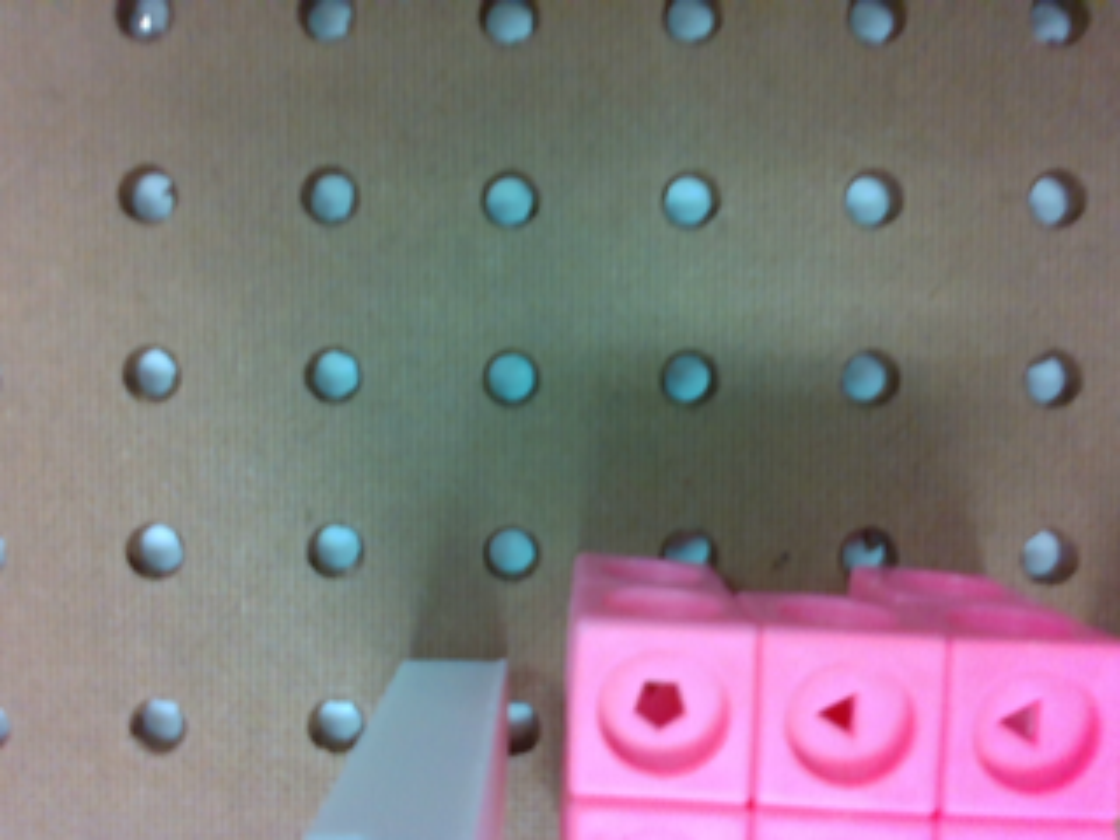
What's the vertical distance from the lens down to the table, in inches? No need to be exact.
6 inches.
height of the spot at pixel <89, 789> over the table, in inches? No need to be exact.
0 inches.
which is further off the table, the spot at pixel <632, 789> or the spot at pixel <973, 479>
The spot at pixel <632, 789>.
